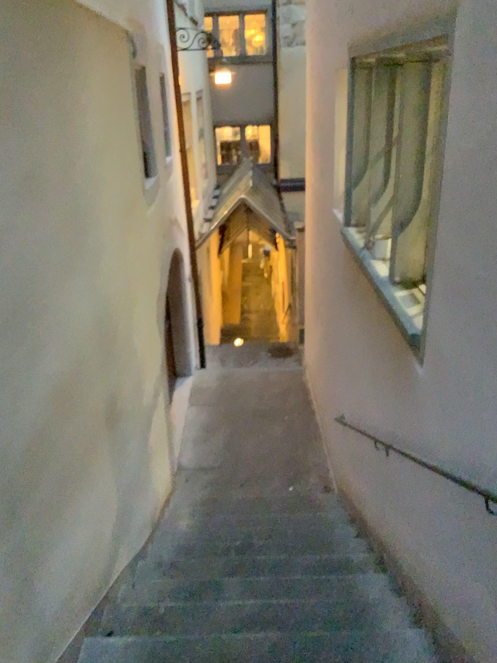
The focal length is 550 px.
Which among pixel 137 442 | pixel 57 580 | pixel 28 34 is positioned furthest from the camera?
pixel 137 442

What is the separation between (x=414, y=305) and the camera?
9.34ft

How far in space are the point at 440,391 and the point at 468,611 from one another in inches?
32.9

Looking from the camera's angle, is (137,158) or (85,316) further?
(137,158)

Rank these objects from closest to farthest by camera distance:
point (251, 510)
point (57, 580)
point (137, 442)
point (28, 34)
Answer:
1. point (28, 34)
2. point (57, 580)
3. point (137, 442)
4. point (251, 510)

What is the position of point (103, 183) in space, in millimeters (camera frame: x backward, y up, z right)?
(-3064, 779, -799)

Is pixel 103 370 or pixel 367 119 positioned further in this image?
pixel 367 119

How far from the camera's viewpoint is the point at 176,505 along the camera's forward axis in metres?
4.99

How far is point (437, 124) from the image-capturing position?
2701 millimetres

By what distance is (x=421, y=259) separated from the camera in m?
2.98

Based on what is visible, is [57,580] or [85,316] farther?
[85,316]

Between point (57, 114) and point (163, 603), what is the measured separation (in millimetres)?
2449

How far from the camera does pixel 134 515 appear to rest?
361 cm

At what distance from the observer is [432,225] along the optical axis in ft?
7.64

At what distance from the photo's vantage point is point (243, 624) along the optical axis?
261cm

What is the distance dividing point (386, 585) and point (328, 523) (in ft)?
4.08

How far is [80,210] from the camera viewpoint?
2594 millimetres

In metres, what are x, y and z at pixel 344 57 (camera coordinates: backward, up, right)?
(-4.36, 2.11, 0.76)

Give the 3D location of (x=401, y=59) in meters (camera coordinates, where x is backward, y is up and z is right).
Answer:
(-3.13, 1.50, 0.87)

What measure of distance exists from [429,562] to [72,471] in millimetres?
1661

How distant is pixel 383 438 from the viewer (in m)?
3.45

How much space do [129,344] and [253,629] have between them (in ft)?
6.07

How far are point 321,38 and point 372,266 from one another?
2.44 m
